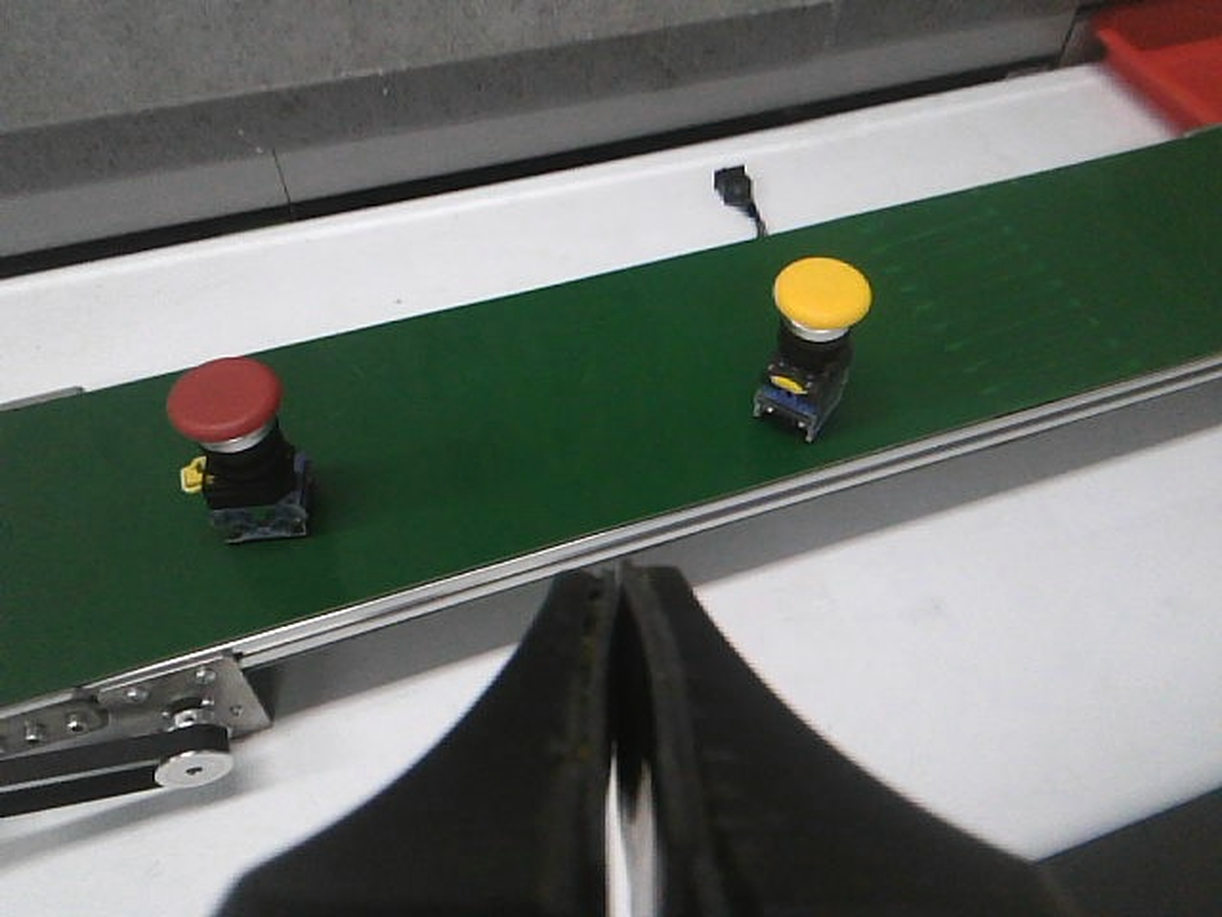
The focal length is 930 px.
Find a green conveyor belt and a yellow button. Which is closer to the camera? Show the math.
Green conveyor belt: at (482, 434), depth ~ 41.8 cm
Yellow button: at (821, 295), depth ~ 36.5 cm
Comparison: 36.5 < 41.8
Closer: yellow button
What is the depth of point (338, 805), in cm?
38.5
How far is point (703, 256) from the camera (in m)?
0.489
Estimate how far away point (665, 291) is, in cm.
47.3
